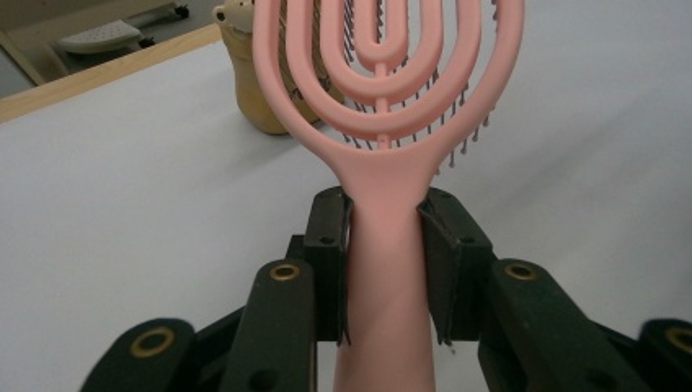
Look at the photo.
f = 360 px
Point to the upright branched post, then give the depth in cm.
not visible

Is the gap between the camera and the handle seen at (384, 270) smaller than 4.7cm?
no

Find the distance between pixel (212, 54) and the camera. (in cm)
around 35.5cm

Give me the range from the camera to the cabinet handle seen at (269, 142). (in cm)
not visible

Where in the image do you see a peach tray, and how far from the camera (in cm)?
can't see any peach tray

